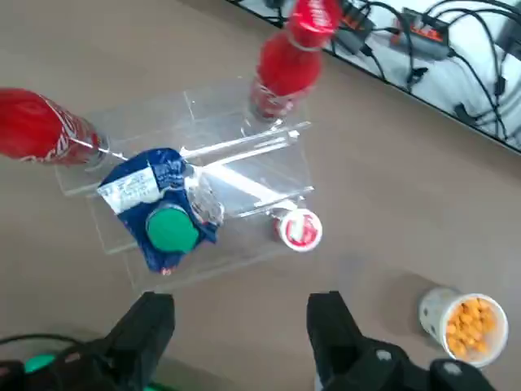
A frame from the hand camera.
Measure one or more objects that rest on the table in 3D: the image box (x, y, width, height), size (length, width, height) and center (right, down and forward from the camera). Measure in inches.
1. white paper cup: [418, 288, 90, 79], [4.6, 4.4, 2.7], [13.4, 8.5, 20.9] in

